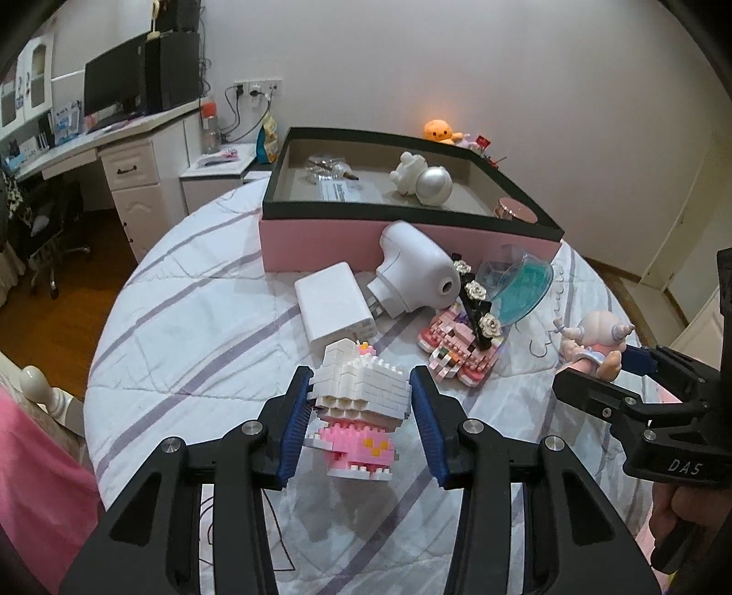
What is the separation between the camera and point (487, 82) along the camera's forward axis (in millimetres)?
969

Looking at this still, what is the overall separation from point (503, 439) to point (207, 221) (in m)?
0.292

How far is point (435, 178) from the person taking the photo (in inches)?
11.21

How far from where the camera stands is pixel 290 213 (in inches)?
7.12

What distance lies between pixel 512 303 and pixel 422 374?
0.364ft

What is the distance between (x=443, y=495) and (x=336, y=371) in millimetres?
91

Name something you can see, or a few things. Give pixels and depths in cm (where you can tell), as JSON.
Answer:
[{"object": "white charger", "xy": [334, 309], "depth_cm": 16.4}, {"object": "pink brick model", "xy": [460, 346], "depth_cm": 16.2}, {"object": "desk", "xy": [105, 151]}, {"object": "pink box", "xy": [316, 238], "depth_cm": 19.6}]

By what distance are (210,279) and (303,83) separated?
1.299 m

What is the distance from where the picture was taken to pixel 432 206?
0.307m

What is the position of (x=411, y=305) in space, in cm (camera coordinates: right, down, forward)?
(3.3, 0.3, 17.9)

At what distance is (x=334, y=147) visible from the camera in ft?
1.156

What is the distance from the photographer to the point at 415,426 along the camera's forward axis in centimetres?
14.2

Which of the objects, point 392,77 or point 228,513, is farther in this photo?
point 392,77

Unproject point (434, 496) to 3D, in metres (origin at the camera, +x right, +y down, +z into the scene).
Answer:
(0.039, 0.100, 0.115)

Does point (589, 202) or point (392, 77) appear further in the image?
point (589, 202)

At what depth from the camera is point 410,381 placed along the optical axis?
0.371 ft

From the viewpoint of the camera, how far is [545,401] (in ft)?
0.526

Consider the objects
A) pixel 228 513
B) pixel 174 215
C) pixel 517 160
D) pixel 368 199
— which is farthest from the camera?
pixel 517 160
